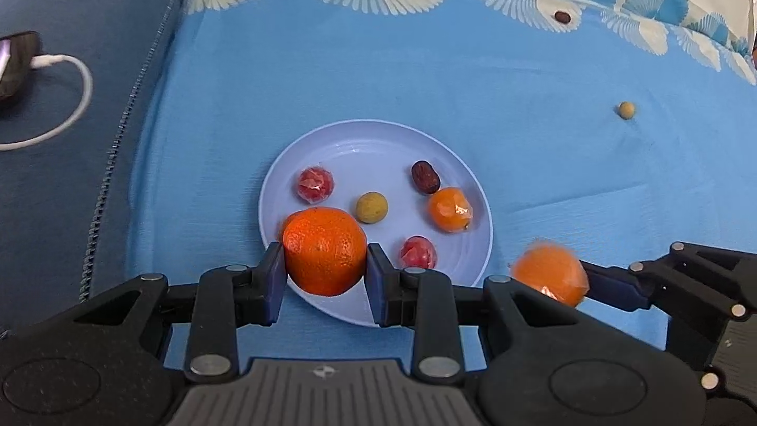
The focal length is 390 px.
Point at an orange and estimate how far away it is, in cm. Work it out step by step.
Pixel: (325, 243)
Edges: (324, 206), (324, 295)
Size in pixels = 295 - 206 = 89 px
True size: about 3.5 cm
Distance from the camera = focal length * true size / size in pixels = 390 * 3.5 / 89 = 15.3 cm
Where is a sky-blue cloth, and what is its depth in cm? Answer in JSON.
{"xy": [520, 99], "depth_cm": 45.6}
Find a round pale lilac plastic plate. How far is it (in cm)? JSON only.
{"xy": [365, 156], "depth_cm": 37.2}
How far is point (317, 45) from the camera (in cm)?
48.7
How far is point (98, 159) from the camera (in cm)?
28.0
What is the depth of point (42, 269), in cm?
18.8
